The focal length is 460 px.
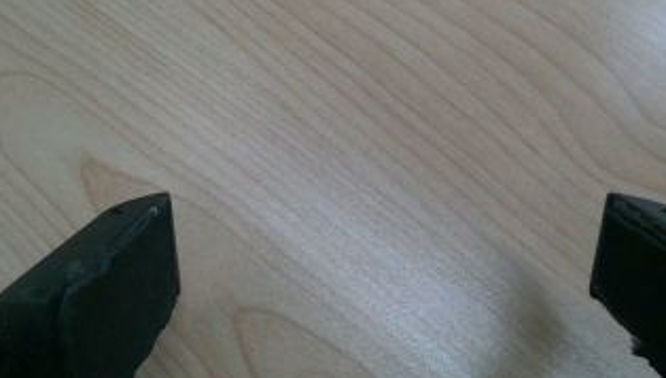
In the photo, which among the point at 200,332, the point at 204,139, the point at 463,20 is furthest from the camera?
the point at 463,20

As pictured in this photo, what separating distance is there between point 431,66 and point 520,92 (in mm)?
28

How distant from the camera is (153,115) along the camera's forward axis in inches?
5.11

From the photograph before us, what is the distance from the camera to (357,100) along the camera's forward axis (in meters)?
0.134

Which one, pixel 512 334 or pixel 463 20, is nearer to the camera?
pixel 512 334

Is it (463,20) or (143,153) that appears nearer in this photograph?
(143,153)

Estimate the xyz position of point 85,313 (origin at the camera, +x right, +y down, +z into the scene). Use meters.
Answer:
(-0.032, 0.016, 0.061)

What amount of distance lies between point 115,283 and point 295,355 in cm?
4.9

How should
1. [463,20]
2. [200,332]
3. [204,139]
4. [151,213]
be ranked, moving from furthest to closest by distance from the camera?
[463,20]
[204,139]
[200,332]
[151,213]

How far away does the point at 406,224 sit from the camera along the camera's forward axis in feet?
0.388

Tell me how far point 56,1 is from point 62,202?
7.3 centimetres

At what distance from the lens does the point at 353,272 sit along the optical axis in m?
0.112

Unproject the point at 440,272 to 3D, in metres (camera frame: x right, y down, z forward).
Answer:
(0.026, 0.021, 0.113)

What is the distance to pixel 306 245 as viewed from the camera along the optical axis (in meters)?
0.115

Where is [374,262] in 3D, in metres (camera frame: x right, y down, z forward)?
(0.010, 0.018, 0.113)

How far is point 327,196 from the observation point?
121 mm

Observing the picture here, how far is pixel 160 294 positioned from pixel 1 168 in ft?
0.238

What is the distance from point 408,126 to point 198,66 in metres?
0.065

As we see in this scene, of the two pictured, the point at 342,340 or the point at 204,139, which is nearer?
the point at 342,340

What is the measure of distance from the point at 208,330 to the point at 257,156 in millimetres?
46

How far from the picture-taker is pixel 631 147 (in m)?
0.130

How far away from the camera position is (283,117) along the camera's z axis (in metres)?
0.131

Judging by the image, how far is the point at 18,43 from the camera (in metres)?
0.139
